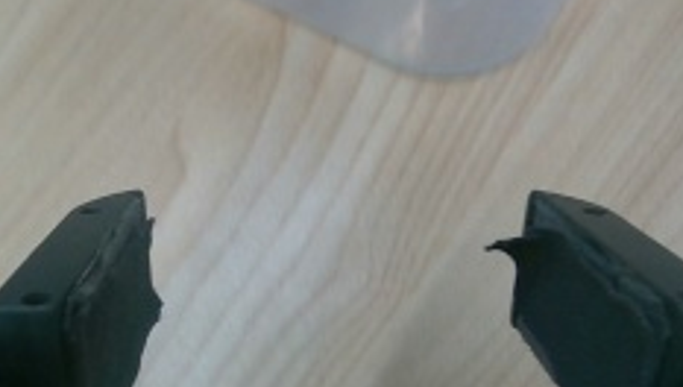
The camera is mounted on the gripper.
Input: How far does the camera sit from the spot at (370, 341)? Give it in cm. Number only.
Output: 15.3
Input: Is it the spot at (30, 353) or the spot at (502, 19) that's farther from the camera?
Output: spot at (502, 19)
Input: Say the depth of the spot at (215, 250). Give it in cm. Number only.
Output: 17.0
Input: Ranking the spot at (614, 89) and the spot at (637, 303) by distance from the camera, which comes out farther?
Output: spot at (614, 89)
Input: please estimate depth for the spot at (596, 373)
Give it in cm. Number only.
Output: 9.0
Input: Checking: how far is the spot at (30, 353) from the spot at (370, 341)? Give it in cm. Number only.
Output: 9.5
